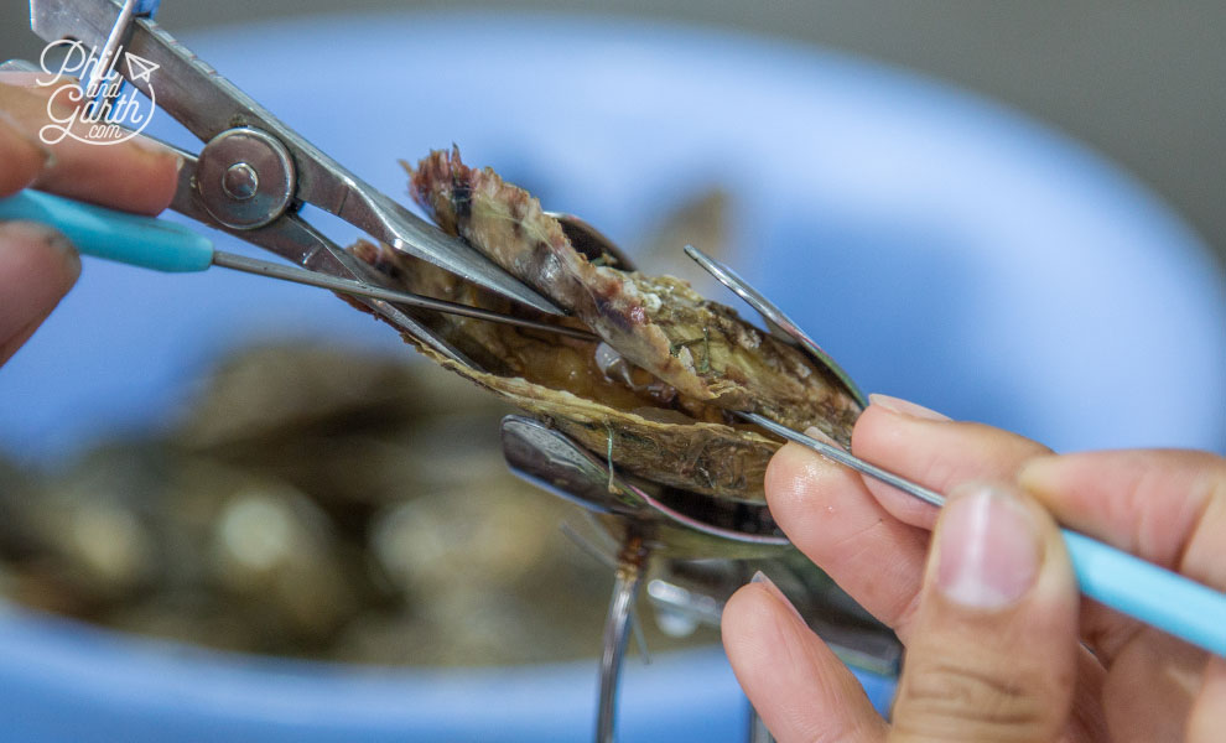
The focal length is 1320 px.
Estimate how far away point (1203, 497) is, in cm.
15.9
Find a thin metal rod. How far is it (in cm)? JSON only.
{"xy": [384, 295], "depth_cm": 17.0}
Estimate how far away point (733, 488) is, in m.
0.190
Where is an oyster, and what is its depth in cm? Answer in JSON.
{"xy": [637, 358], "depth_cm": 18.3}
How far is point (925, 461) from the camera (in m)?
0.171
